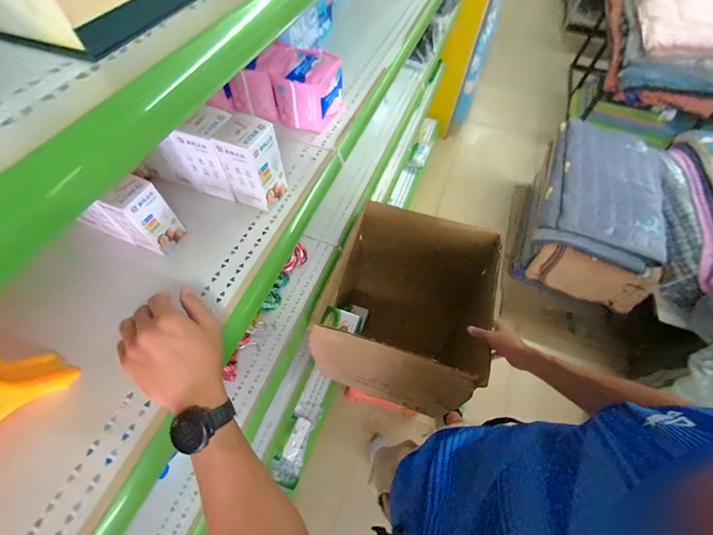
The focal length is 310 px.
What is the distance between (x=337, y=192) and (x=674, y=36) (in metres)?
2.40

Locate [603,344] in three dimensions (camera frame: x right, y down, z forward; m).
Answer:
(1.310, 0.409, 1.621)

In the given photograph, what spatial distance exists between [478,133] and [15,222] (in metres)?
2.48

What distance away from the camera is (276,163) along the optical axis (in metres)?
0.47

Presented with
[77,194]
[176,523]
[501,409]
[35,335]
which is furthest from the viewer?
[501,409]

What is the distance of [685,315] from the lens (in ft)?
4.23

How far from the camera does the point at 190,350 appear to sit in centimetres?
33.0

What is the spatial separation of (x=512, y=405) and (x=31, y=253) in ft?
6.27

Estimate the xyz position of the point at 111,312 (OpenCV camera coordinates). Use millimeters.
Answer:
(-359, 66, 449)

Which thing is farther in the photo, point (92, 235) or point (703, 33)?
point (703, 33)

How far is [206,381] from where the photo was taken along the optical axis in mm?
332

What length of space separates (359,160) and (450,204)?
1627mm

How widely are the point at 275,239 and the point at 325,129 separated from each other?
27.0cm

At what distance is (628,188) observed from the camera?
4.836 feet

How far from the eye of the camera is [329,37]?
1293 mm

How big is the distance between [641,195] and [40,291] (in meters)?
2.09

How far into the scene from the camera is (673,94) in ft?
6.34

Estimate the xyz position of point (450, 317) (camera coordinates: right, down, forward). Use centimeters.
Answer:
(39.0, 20.6, 126.1)

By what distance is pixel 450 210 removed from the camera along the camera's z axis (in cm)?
249.2

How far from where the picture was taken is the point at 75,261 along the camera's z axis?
0.45 metres

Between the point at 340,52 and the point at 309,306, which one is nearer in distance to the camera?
the point at 309,306

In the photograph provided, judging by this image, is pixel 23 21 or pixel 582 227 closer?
pixel 23 21

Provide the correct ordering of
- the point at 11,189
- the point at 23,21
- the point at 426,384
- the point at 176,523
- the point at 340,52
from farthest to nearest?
the point at 340,52
the point at 426,384
the point at 176,523
the point at 11,189
the point at 23,21
